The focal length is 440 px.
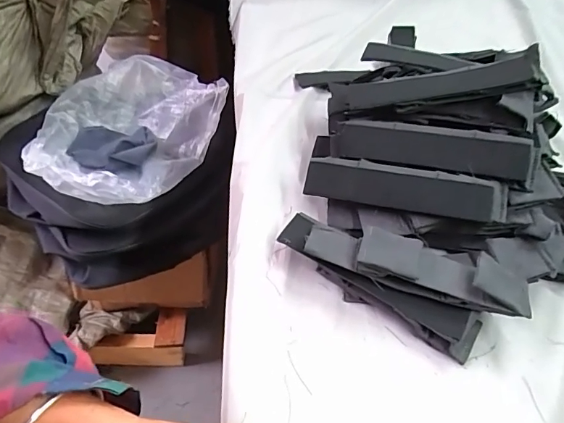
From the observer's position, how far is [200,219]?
932mm

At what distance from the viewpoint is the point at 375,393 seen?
350 millimetres

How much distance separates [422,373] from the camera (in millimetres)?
364

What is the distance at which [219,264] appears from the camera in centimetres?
109.9

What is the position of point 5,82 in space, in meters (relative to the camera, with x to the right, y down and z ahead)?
(-0.603, -0.282, 0.948)

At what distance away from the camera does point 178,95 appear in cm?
96.3

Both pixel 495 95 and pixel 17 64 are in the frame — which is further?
pixel 17 64

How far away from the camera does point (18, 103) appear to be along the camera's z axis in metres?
1.017

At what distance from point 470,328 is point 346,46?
59.9 centimetres

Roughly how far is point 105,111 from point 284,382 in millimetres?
834

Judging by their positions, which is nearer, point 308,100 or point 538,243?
point 538,243

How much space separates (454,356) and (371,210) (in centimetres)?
16.0

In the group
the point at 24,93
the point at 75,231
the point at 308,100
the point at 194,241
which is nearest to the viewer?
the point at 308,100

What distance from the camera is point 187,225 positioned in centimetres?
91.1

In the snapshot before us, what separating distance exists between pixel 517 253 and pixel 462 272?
0.069 meters

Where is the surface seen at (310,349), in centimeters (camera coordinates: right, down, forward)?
(2.4, 11.7, 37.0)

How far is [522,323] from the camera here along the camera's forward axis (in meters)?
0.404

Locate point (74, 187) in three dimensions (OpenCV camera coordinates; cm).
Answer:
(-37.4, -4.4, 78.3)

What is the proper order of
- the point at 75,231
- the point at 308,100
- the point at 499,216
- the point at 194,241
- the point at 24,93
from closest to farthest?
the point at 499,216 → the point at 308,100 → the point at 75,231 → the point at 194,241 → the point at 24,93

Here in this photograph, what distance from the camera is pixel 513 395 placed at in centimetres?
35.8

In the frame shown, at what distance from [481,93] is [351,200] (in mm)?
177

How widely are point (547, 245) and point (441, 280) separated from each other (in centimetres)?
13.3

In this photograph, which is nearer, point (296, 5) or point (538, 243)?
point (538, 243)
